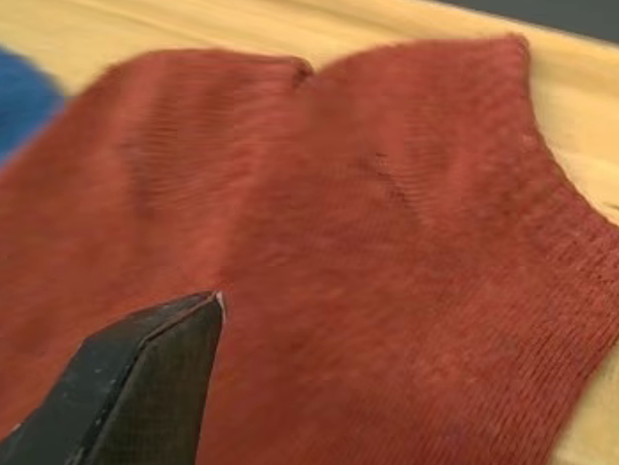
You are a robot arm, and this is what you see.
Question: distance camera the point at [84, 302]
Use millimeters.
Answer: Close to 158 millimetres.

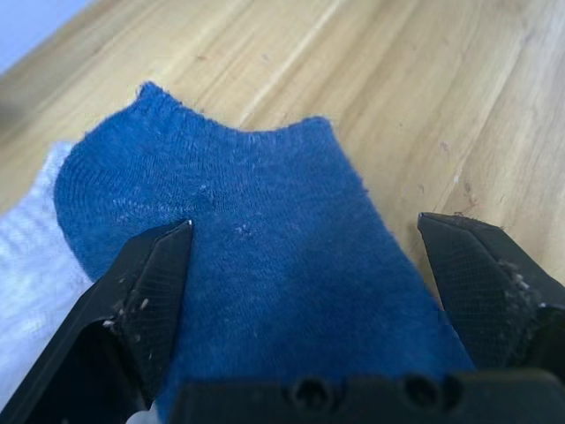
Question: distance camera the point at [470, 215]
Use millimeters.
Answer: Close to 119 millimetres.

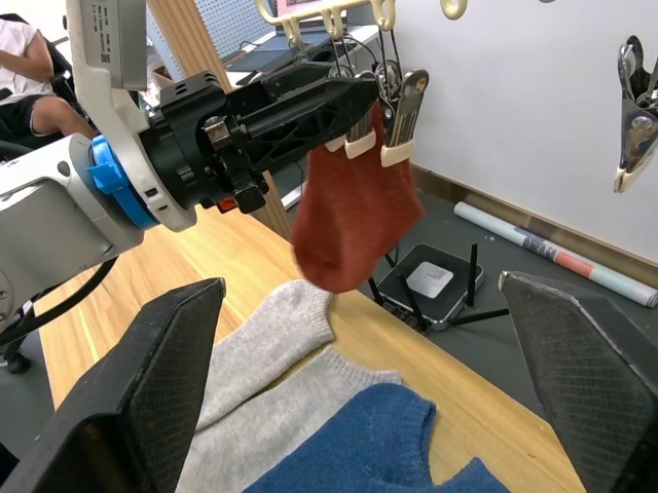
Question: distance camera the point at [302, 300]
Use millimeters.
Answer: Close to 400 millimetres.

